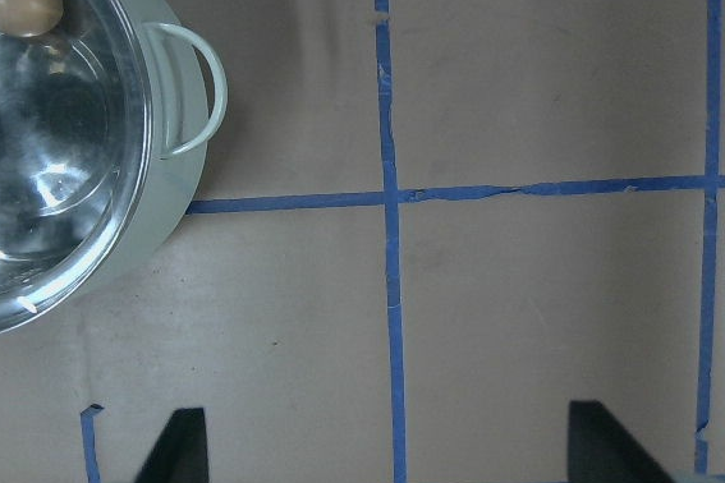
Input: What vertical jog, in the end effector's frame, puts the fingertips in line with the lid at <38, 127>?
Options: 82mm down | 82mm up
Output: 82mm up
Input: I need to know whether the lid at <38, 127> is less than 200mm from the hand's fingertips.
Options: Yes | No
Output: No
